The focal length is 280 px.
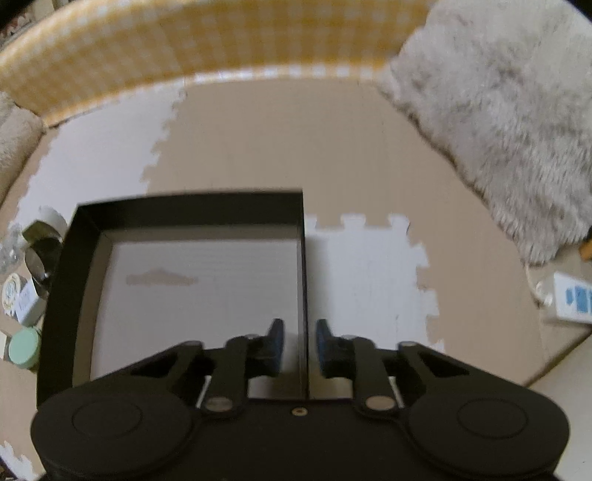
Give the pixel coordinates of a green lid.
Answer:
[24,348]

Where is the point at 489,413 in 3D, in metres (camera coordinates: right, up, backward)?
(0.042, -0.035, -0.043)

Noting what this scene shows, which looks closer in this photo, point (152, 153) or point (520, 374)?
point (520, 374)

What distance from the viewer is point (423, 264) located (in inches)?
9.46

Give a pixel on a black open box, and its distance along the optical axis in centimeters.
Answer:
(188, 212), 20.2 centimeters

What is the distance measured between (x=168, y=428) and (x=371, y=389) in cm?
4.8

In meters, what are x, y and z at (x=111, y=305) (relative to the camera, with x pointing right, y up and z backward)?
(-0.177, -0.046, -0.206)

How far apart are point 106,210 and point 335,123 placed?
11.13 inches

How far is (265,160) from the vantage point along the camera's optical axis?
0.951 feet

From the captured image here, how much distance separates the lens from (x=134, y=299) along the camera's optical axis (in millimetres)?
211

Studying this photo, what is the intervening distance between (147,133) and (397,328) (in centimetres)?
39.0

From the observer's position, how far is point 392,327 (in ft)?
0.702

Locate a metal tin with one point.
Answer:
[40,255]

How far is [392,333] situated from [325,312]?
5.9 centimetres

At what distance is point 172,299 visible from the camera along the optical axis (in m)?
0.213

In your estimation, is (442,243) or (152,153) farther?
(152,153)

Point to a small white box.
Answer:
(26, 305)

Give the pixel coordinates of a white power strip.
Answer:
(571, 298)

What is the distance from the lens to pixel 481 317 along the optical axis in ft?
0.716

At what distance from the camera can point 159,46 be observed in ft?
0.931

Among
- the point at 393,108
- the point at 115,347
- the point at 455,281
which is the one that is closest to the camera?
the point at 115,347

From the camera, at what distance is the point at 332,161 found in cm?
29.3
